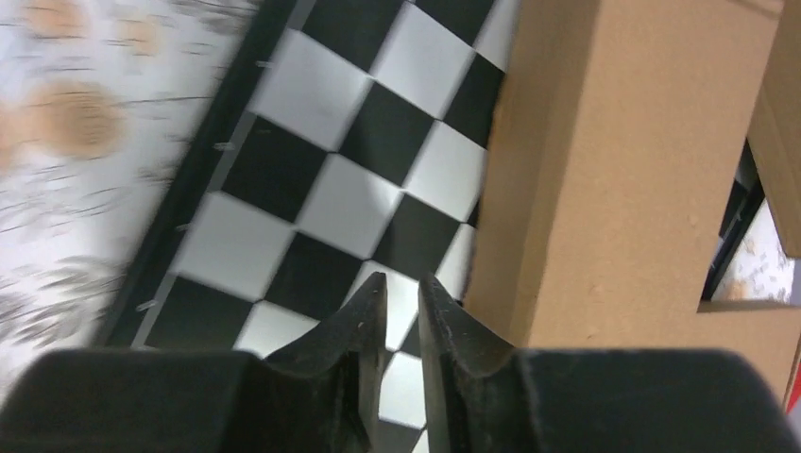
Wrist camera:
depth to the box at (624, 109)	152 millimeters
